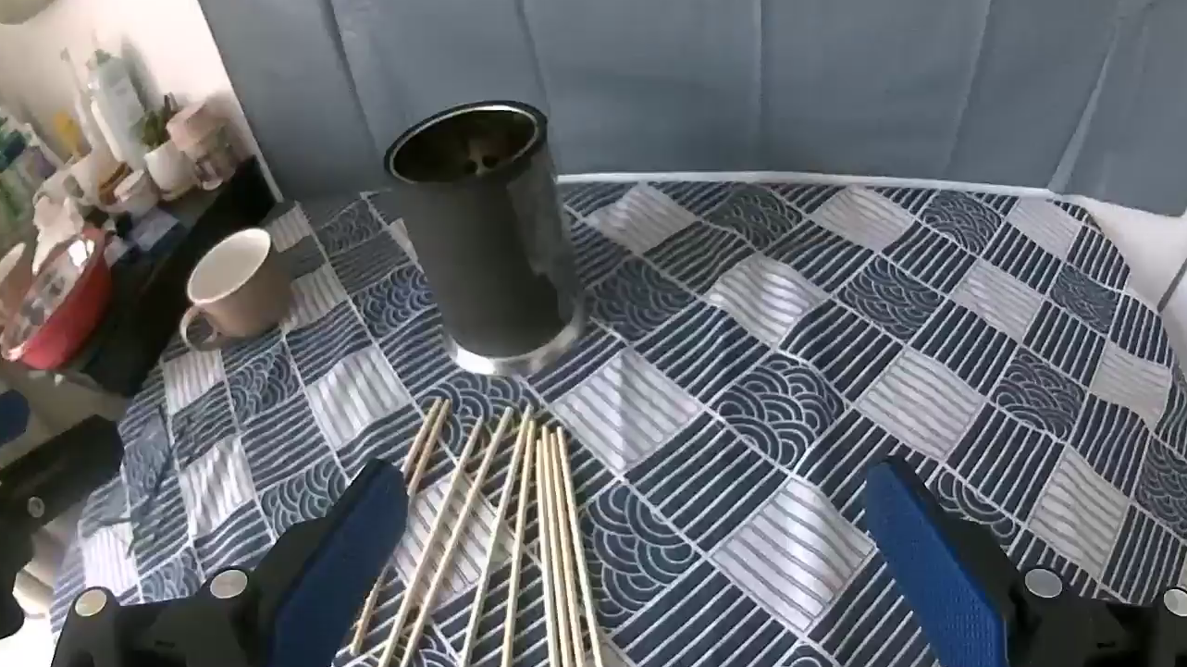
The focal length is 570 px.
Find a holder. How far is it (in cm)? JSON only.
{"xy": [491, 233], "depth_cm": 33.3}
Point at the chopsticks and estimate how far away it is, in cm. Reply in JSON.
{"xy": [490, 549], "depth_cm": 31.4}
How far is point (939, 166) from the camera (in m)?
0.508
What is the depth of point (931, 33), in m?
0.408
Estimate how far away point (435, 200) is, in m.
0.313
